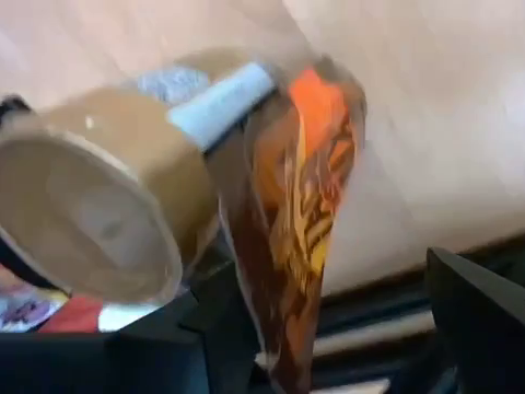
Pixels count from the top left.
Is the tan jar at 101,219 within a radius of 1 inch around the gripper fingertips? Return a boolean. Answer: false
